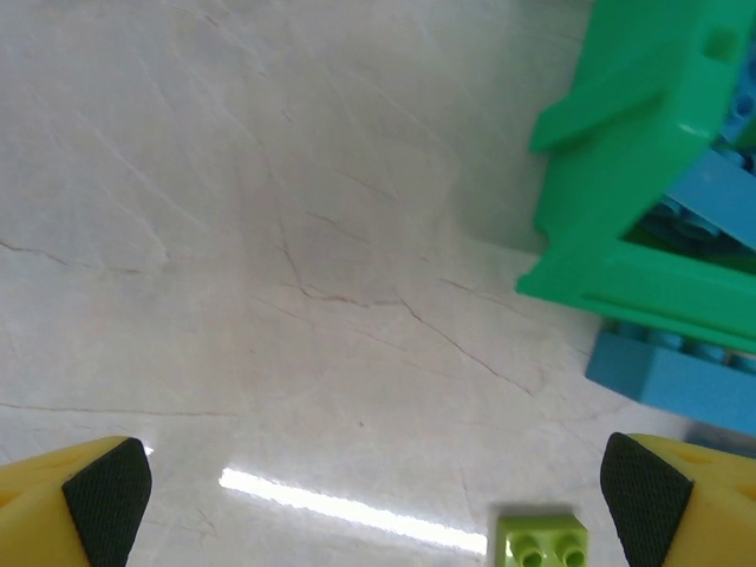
If I poke the right side of the lime green lego near <539, 540>, as seen in the image, does it move closer to the blue lego near <697, 380>? -> No.
If arms enter from the left and right edges of the photo and the nearer arm always does the grasp, should the right arm take the blue lego near <697, 380>? -> Yes.
With x increasing rightward, is the step dx from the green container near <644, 109> to the image centre positive? -> No.
Which side of the photo, top or bottom, should a crop start from so that the lime green lego near <539, 540> disappears before the blue lego near <697, 380>? -> Bottom.
